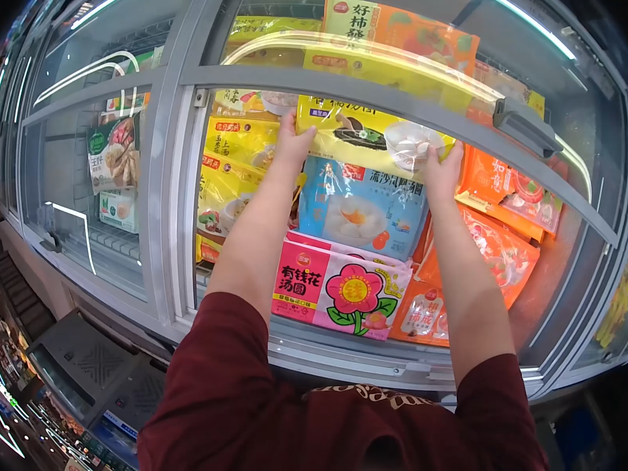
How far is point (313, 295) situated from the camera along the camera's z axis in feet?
1.540

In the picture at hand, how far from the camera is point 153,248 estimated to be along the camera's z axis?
0.795 ft

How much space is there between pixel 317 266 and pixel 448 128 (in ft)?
1.118

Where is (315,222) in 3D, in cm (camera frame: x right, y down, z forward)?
(0.4, -2.4, 47.0)

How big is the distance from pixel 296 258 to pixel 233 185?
0.611 feet

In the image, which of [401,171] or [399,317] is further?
[399,317]

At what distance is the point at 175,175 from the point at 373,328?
0.443 m

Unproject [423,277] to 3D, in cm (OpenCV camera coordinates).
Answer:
(21.0, 7.9, 42.6)

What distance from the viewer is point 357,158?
409mm

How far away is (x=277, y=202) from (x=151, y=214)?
0.164 m

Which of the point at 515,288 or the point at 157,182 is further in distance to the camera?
the point at 515,288

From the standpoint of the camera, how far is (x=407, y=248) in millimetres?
457

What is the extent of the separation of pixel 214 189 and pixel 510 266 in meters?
0.624

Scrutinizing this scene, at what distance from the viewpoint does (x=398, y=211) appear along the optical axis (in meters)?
0.437

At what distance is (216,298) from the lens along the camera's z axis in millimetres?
212

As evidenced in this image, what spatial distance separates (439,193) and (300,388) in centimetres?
32.9

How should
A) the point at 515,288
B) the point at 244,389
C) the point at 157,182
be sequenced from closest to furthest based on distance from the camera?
the point at 244,389, the point at 157,182, the point at 515,288

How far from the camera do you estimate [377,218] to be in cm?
45.0

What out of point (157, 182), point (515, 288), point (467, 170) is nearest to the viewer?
point (157, 182)

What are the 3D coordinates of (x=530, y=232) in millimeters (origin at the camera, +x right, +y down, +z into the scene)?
(445, -14, 352)

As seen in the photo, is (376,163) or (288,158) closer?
(288,158)

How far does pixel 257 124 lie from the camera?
47.3cm

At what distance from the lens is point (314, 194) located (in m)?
0.458
